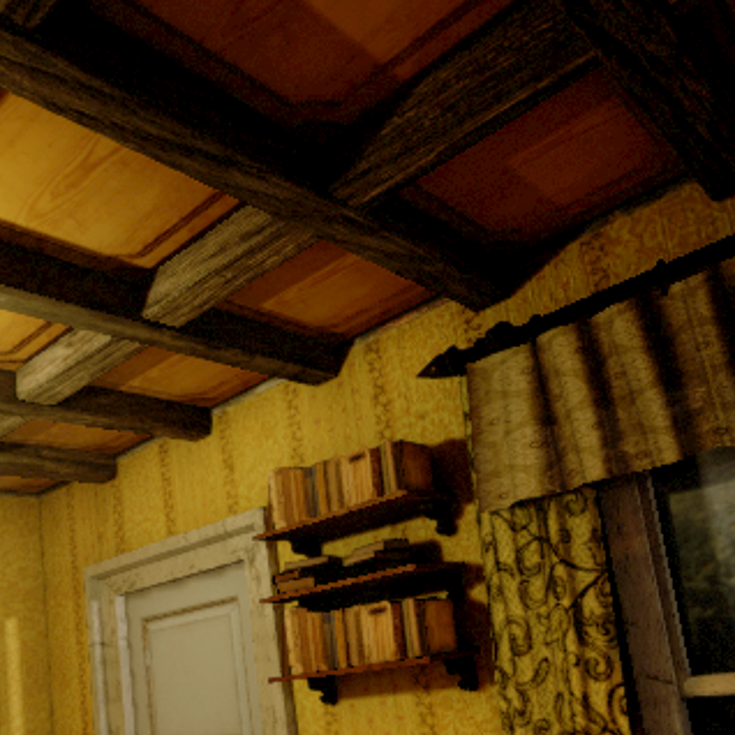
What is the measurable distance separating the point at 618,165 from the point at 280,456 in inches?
70.8

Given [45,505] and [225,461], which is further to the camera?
[45,505]

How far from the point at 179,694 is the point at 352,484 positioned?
1745 millimetres

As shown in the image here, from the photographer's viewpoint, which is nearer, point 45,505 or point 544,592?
point 544,592

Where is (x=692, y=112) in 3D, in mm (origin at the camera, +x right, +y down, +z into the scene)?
(769, -580, 1824)

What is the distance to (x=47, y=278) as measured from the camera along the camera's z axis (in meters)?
2.29

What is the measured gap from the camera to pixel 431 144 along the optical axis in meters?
1.85

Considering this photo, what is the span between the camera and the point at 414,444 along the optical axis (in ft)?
8.43

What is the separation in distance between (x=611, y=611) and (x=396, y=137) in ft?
4.50

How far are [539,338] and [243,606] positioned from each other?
76.0 inches

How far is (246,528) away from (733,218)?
2251mm

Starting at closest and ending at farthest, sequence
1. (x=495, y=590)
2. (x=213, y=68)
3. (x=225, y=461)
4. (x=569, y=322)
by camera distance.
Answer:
(x=213, y=68) < (x=495, y=590) < (x=569, y=322) < (x=225, y=461)

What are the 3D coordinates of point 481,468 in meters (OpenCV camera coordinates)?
(0.37, 0.33, 2.29)

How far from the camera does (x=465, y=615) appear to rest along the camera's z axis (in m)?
2.46

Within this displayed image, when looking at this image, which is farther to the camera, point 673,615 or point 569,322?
point 569,322

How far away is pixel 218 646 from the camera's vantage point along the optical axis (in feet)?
11.1

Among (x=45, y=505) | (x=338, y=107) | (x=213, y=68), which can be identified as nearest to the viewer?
(x=213, y=68)

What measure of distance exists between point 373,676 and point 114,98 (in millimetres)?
2055

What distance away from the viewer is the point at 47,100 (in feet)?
5.25

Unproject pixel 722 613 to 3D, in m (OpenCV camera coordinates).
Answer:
(1.02, 0.71, 1.96)

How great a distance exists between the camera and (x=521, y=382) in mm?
2262

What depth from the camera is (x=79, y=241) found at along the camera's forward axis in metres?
2.27

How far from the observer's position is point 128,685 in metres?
3.79
